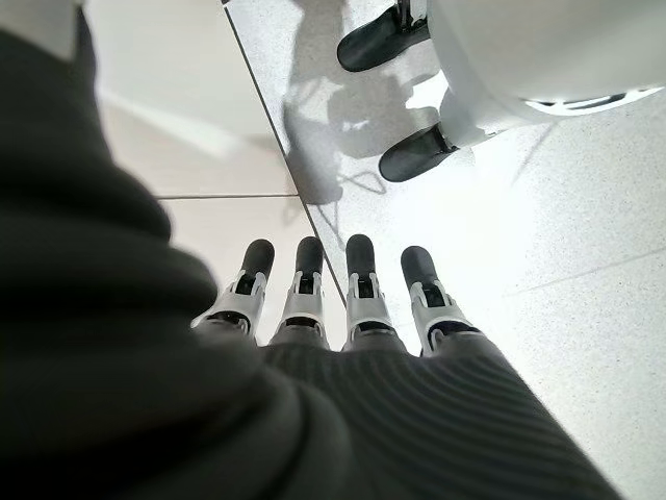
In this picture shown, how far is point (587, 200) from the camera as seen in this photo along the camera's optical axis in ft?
1.572

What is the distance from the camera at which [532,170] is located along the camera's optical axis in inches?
19.36

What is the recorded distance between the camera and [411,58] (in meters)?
0.509

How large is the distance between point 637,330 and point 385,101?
0.562 metres

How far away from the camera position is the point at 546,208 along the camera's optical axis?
0.496 meters

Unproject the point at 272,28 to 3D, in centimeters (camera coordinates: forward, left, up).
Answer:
(55.8, 6.3, 40.7)

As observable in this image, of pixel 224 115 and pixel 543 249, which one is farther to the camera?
pixel 543 249

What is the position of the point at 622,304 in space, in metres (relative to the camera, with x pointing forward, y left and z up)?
(0.490, -0.514, -0.084)

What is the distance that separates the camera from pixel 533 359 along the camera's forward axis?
541 mm

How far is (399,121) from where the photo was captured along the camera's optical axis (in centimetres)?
52.9

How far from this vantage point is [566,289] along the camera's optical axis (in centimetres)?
50.9

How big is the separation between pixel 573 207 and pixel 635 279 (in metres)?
0.152

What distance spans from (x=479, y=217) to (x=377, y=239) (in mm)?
173

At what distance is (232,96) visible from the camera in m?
0.406

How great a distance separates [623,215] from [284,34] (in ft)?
2.082

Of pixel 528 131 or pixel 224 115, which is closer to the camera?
pixel 224 115

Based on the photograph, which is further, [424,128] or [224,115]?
[424,128]

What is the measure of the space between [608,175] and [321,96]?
0.475m

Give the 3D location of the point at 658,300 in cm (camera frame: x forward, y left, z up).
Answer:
(47.5, -56.1, -7.6)

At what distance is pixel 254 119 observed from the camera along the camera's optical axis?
1.453ft

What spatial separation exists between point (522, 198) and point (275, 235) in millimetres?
415
